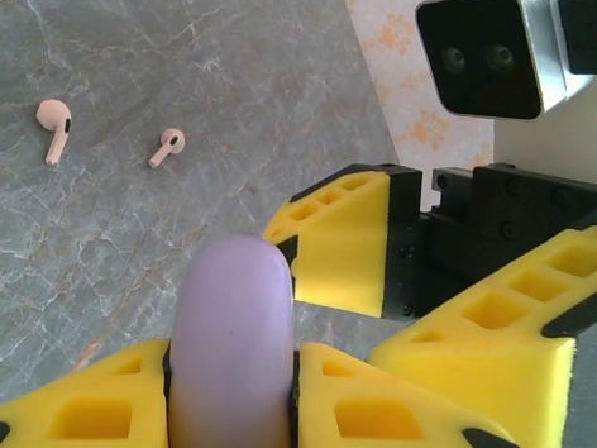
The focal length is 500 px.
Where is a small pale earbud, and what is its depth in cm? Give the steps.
Position in the image: (53, 115)
Endpoints: (53, 100), (53, 163)
Apparent size = 163 − 100 = 63 px
True size ≈ 3.2 cm
Distance from the camera = focal length × true size / apparent size = 500 × 3.2 / 63 = 25.4 cm
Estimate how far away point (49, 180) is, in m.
0.250
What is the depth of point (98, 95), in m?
0.289
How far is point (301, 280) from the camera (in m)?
0.178
